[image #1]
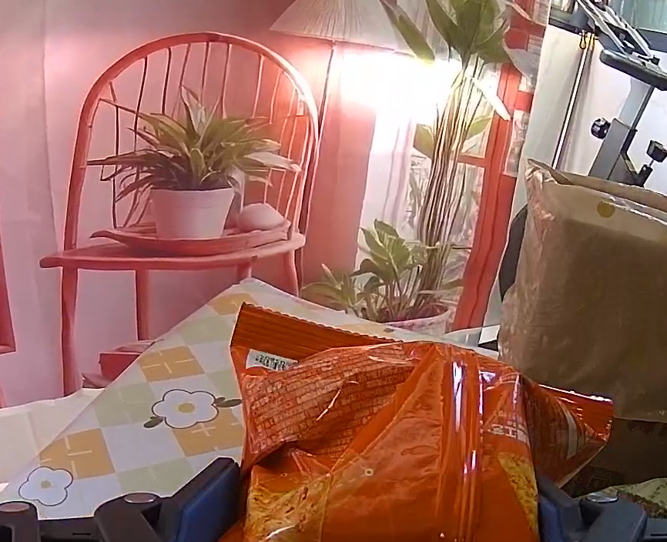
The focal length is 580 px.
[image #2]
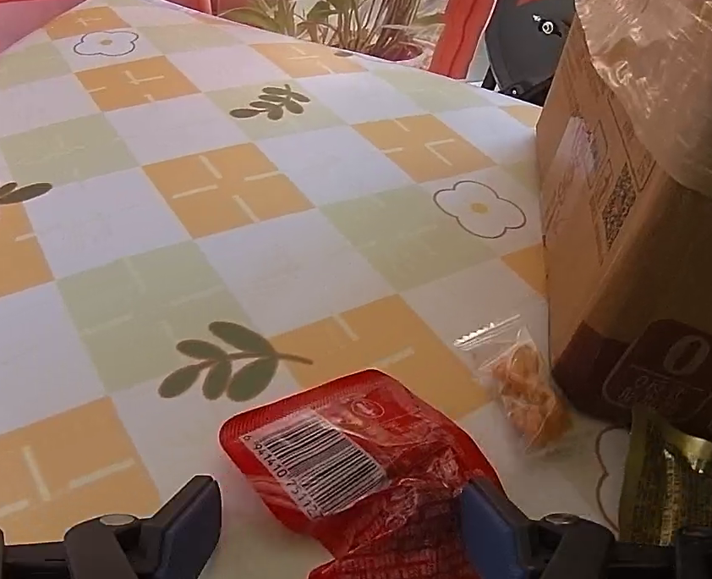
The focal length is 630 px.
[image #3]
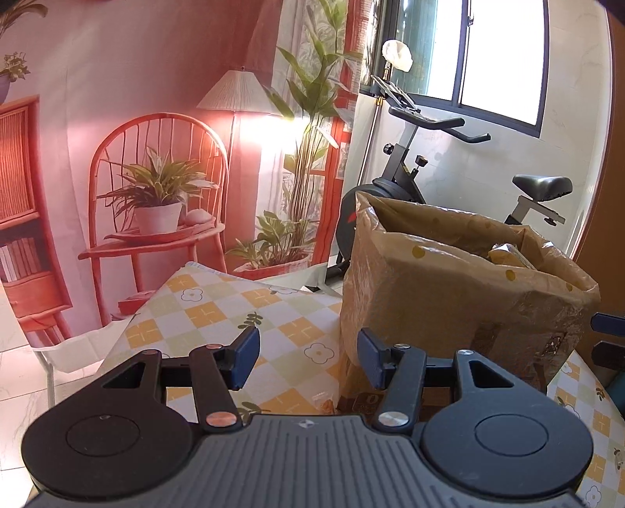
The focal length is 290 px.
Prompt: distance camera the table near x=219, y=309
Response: About 46.6cm

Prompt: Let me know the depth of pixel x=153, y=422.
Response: About 5.2cm

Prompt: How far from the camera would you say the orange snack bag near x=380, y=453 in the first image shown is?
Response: About 11.4cm

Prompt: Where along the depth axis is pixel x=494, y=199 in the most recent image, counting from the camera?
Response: About 111.9cm

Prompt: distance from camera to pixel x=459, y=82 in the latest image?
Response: About 117.3cm

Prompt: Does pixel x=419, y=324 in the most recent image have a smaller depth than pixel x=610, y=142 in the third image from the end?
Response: Yes

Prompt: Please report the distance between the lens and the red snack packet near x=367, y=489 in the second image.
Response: About 15.0cm

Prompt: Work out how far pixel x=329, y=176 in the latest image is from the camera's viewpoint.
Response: About 105.9cm

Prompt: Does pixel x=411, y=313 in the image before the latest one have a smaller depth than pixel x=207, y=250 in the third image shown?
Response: Yes

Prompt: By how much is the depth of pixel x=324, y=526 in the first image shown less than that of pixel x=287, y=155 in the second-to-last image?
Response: 18.4cm

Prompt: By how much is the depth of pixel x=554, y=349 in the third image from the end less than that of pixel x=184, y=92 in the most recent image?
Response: 26.1cm

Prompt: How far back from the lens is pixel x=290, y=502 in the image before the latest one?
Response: About 14.8cm

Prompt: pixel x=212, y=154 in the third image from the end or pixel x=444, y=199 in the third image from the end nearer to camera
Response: Pixel x=212, y=154 in the third image from the end

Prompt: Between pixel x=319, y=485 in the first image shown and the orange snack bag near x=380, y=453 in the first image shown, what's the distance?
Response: About 1.5cm

